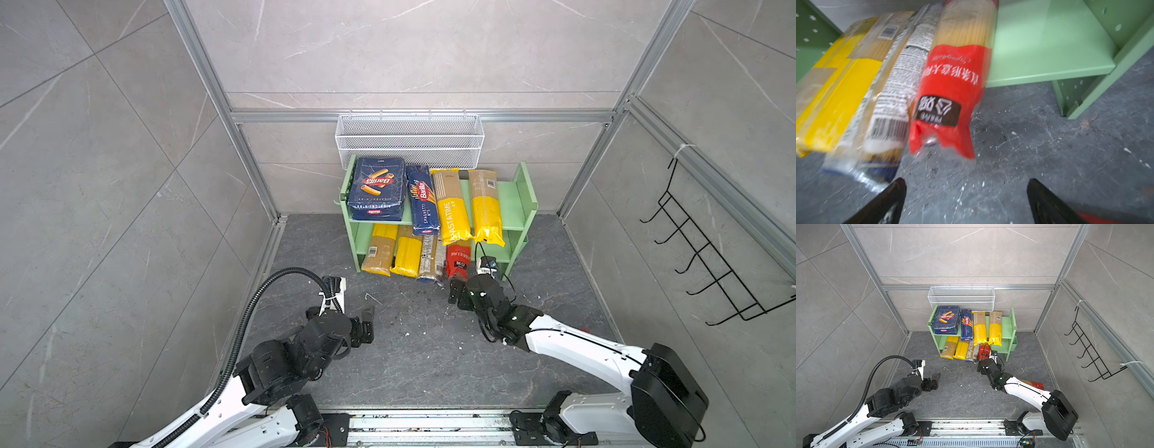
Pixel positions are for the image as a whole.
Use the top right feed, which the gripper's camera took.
In order to align with the red-ended bag at pixel (951, 77), should the arm translate left or right?
left
Would the jaws have to travel up or down in the wrist-cam image to be aimed directly at the red-ended bag at pixel (951, 77)?
up
How far ahead of the fingertips is the red-ended bag at pixel (951, 77), measured along the gripper's pointing direction (cm)?
5.2 centimeters
